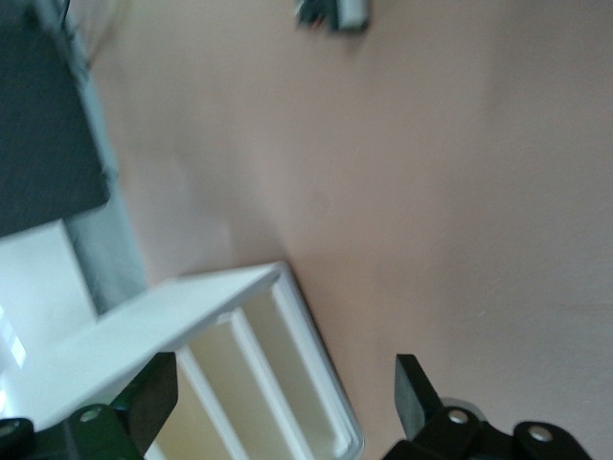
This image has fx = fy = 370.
Input: Identify whichever of the spot at (428, 185) and the spot at (541, 66) lies farther from the camera.
Output: Looks like the spot at (428, 185).
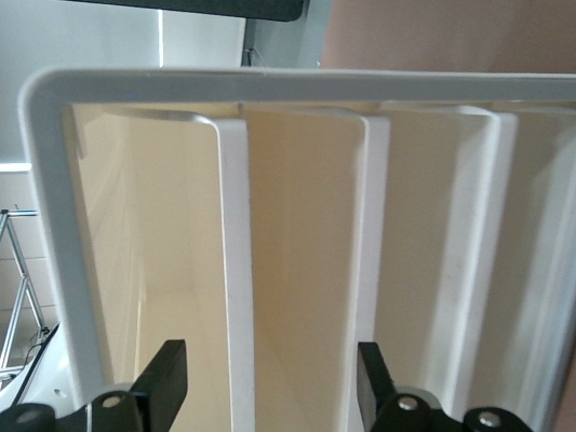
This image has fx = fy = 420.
Input: Identify whichever of the drawer at (235, 309) and the spot at (403, 321) lies farther from the camera.
Output: Looks like the spot at (403, 321).
